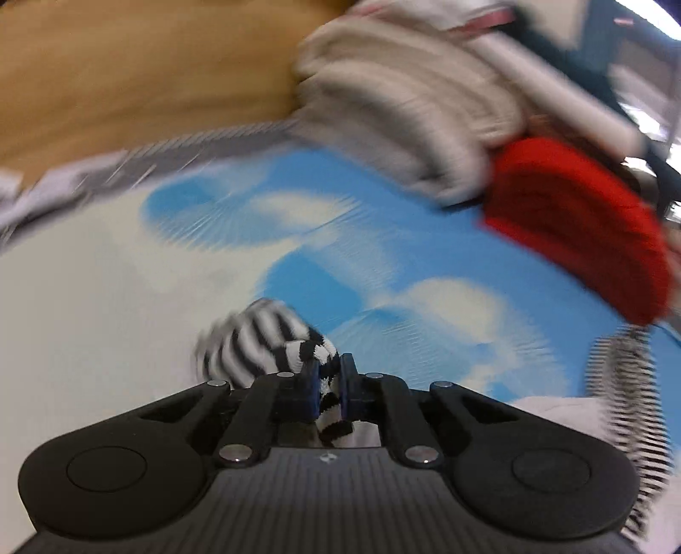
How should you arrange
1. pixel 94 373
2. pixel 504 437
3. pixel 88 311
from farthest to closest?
pixel 88 311
pixel 94 373
pixel 504 437

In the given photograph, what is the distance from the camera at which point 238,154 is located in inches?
26.30

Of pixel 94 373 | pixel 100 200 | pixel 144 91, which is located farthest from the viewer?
pixel 144 91

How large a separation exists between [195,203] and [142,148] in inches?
12.02

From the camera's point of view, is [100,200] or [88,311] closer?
[88,311]

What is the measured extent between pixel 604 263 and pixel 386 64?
0.691 m

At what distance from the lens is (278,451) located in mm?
60

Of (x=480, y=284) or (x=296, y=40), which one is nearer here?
(x=480, y=284)

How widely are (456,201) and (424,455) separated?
0.653m

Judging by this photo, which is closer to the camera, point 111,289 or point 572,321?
point 111,289

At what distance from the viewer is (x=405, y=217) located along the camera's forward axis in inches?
23.06

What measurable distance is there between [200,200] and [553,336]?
62.8 cm

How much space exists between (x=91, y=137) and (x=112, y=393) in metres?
0.609

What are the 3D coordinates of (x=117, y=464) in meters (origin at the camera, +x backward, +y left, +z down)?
(-0.046, 0.045, 0.037)

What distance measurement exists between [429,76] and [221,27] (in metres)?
0.523

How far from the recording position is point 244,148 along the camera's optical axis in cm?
69.1

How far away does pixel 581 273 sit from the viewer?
1.800ft

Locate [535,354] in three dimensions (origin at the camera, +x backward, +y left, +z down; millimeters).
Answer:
(-371, -283, 98)

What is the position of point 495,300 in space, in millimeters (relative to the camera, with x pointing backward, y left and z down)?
(-446, -250, 25)

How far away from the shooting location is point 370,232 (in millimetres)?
519

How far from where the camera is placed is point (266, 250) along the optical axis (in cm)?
42.6

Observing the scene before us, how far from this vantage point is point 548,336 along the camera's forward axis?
1.331ft

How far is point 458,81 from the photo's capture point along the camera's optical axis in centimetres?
56.4
